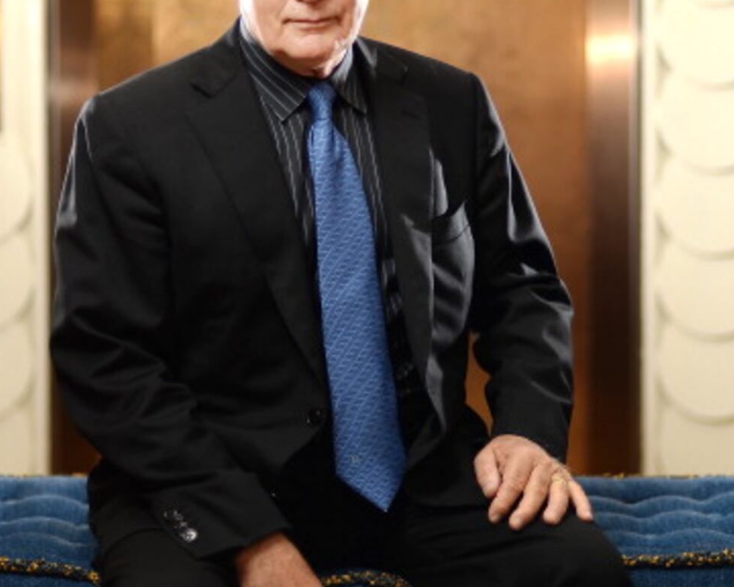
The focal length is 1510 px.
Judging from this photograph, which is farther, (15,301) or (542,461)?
(15,301)

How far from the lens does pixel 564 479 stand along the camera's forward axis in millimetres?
2256

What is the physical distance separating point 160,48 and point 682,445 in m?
1.89

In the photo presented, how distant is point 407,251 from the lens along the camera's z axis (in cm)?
229

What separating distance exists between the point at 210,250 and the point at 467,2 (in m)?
2.38

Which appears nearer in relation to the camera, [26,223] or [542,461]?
[542,461]

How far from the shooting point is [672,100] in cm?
416

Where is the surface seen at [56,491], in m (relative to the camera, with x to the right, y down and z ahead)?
(-0.56, 0.36, 2.75)

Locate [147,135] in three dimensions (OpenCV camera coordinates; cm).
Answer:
(-33, -24, 229)

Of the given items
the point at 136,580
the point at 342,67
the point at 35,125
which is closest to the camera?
the point at 136,580

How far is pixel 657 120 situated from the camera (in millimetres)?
4167

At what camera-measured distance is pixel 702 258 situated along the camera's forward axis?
4.19 m

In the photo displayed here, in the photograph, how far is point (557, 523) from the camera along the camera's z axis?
7.21ft

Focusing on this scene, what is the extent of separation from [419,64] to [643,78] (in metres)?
1.81

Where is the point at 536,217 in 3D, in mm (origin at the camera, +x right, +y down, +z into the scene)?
(279, -125, 2491)

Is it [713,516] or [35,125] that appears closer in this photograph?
[713,516]

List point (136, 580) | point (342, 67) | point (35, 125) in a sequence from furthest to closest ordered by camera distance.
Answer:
point (35, 125) → point (342, 67) → point (136, 580)

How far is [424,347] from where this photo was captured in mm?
2262

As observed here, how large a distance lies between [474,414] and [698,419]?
1926 mm

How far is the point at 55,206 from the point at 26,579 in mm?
2178

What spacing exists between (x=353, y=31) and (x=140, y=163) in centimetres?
39

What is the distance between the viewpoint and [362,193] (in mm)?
2317

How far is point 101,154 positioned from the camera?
2.27 metres
